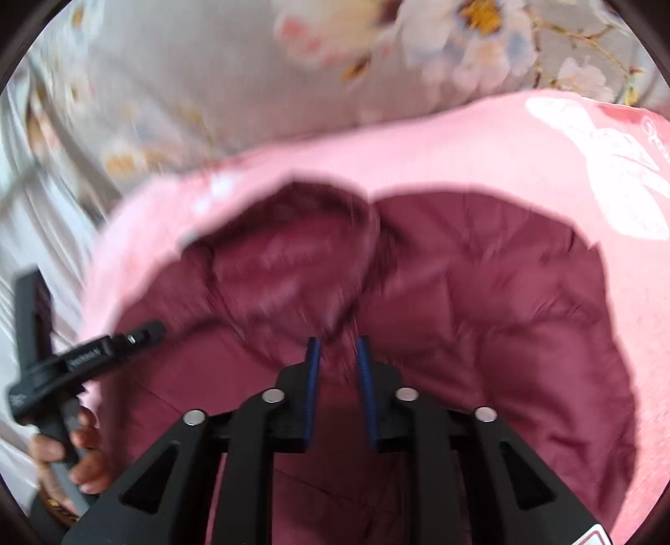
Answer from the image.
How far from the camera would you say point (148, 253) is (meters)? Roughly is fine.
approx. 0.38 m
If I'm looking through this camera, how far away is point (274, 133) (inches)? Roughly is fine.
approx. 16 in
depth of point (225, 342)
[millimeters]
approx. 191 mm
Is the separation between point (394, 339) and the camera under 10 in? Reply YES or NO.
YES
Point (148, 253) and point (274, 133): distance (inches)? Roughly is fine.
approx. 12 in
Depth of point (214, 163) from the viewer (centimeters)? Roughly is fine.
approx. 47 cm
